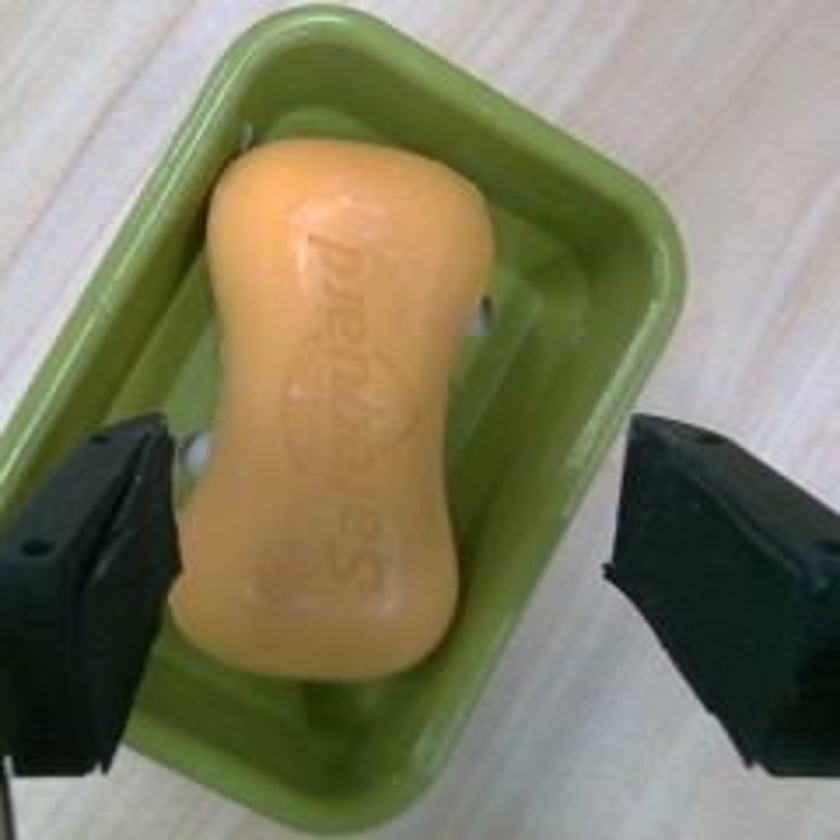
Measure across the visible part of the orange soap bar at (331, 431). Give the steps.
True span ≈ 8.8 cm
Endpoints: (308, 678), (359, 145)
Span in pixels = √((359 − 308)² + (678 − 145)²) = 535 px
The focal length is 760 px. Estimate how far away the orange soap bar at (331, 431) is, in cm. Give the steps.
Depth = focal length × true span / span in pixels = 760 × 8.8 / 535 = 12.5 cm
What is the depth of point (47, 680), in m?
0.069
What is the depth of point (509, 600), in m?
0.133
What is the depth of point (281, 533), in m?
0.124
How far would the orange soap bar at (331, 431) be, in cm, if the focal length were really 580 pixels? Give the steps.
Depth = focal length × true span / span in pixels = 580 × 8.8 / 535 = 9.5 cm
